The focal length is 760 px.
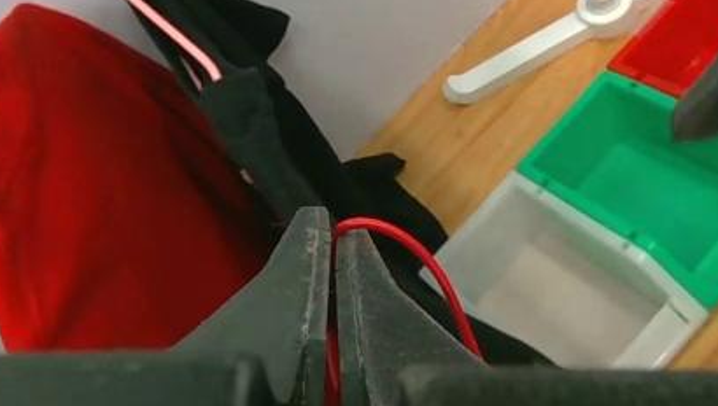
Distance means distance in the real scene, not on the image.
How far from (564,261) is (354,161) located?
0.24 metres

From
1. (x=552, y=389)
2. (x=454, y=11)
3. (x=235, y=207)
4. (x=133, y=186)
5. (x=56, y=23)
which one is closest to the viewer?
(x=552, y=389)

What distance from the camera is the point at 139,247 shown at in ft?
1.59

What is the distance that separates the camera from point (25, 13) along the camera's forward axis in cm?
54.7

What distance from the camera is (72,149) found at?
479 millimetres

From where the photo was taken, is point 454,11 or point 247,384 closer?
point 247,384

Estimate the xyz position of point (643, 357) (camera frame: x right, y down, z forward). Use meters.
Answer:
(0.204, 0.110, 0.559)

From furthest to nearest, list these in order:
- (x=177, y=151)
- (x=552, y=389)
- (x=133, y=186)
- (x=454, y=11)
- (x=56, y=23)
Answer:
(x=454, y=11) → (x=177, y=151) → (x=56, y=23) → (x=133, y=186) → (x=552, y=389)

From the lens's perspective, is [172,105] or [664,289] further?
[172,105]

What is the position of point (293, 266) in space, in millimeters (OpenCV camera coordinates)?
(-10, 9, 113)

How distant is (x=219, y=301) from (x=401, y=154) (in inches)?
13.67

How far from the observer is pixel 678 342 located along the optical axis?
1.837 feet

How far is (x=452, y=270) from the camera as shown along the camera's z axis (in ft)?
2.15

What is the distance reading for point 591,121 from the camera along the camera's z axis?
26.22 inches

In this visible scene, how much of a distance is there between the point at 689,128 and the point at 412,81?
686 millimetres

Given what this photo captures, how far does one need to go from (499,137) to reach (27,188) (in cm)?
49.5

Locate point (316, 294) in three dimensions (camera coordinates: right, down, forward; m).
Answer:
(-0.006, 0.012, 0.102)

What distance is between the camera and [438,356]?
0.276 ft

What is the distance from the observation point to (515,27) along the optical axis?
0.85 meters

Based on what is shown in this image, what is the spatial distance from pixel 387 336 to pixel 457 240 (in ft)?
1.86

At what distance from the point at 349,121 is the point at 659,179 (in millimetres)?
337

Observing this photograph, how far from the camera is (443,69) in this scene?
0.87 meters

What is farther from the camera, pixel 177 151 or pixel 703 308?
pixel 177 151
